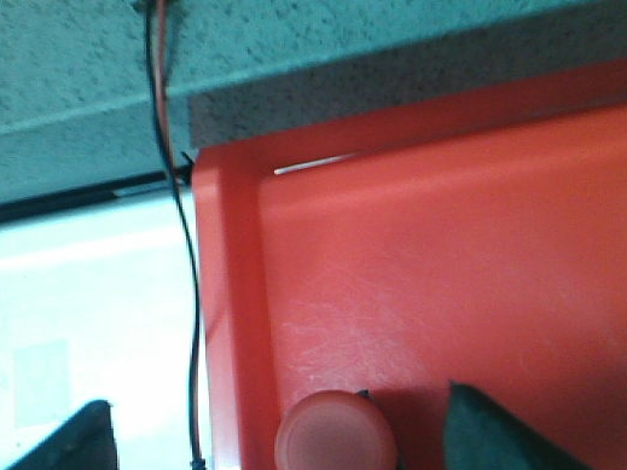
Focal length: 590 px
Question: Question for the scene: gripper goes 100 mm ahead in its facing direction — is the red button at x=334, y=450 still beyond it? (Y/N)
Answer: N

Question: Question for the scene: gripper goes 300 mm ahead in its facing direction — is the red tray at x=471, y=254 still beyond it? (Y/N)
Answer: N

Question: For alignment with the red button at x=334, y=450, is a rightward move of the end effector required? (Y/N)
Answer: Y

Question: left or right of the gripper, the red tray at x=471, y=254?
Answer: Right

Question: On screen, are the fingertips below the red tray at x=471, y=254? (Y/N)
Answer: Y

